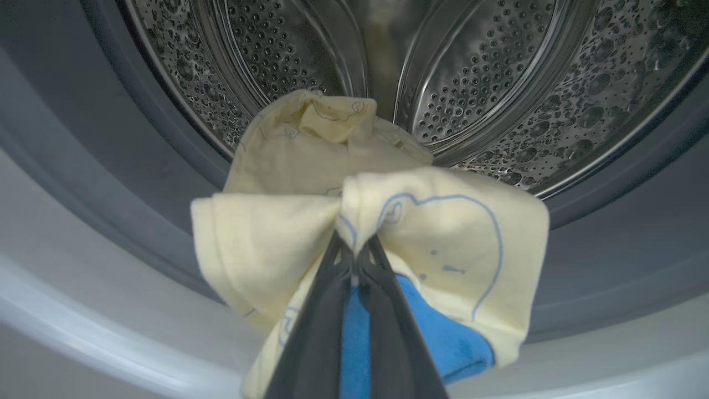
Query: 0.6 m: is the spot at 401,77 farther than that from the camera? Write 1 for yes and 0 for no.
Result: 0
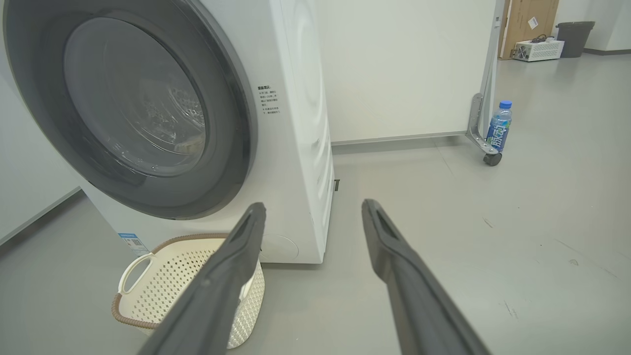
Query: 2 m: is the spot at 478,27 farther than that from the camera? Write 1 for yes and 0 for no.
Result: 0
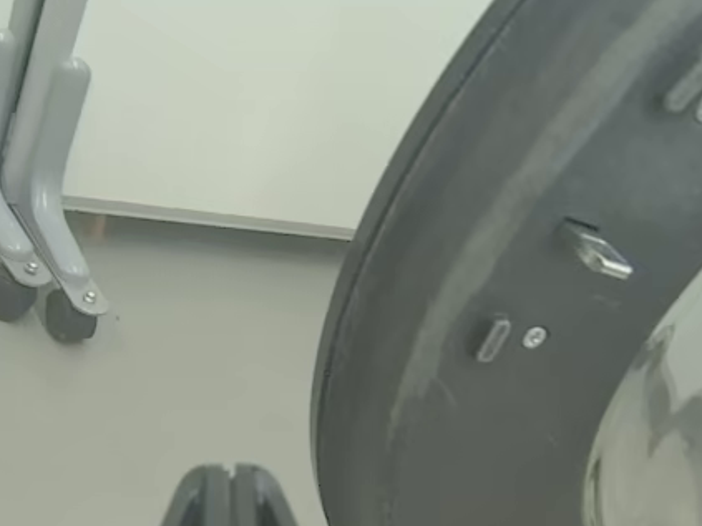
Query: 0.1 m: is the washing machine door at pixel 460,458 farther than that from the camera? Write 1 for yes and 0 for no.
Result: 1
